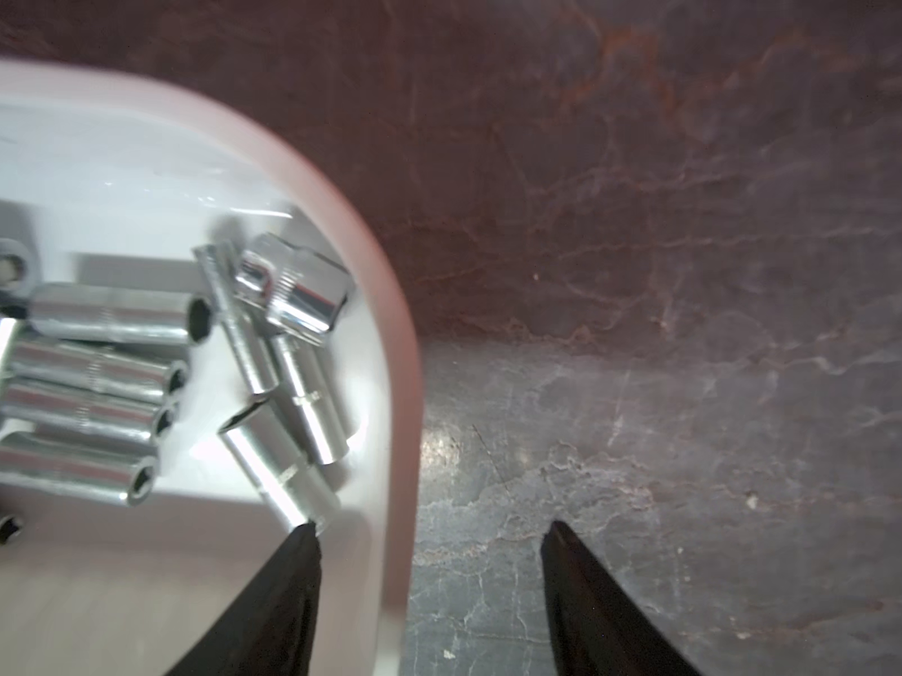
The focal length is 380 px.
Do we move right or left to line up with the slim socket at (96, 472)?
left

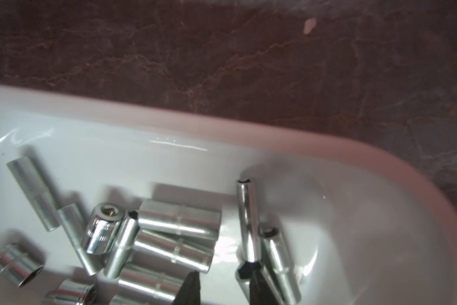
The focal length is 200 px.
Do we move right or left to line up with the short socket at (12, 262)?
left

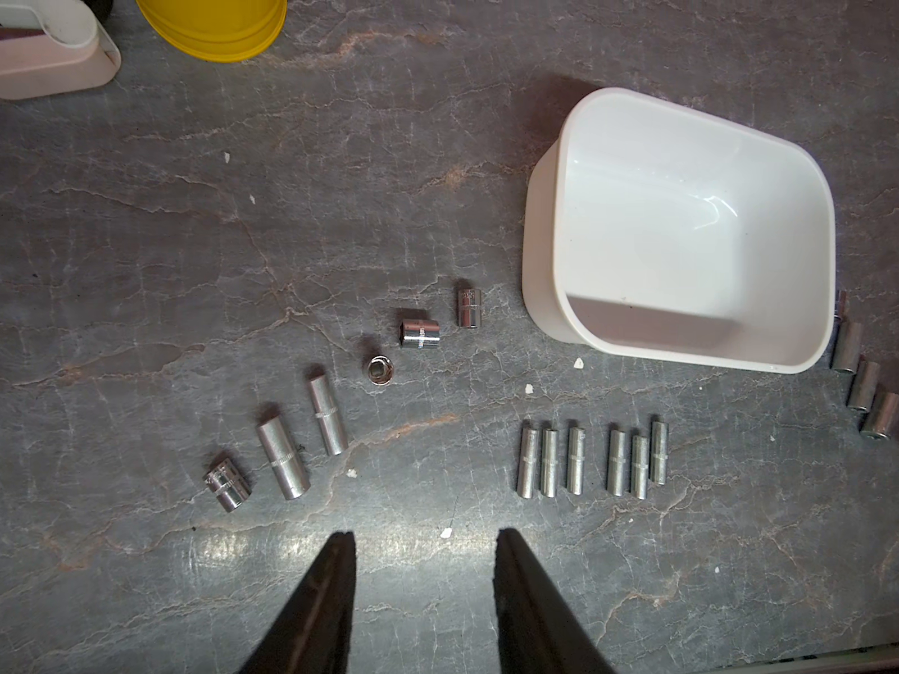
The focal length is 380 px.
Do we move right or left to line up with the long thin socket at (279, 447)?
left

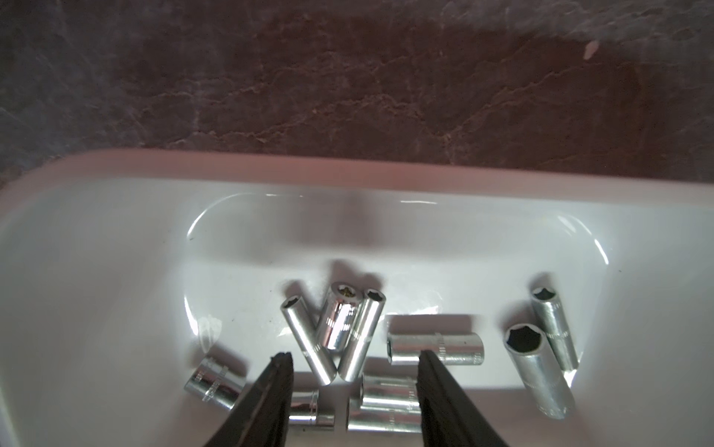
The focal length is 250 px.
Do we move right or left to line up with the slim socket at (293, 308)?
left

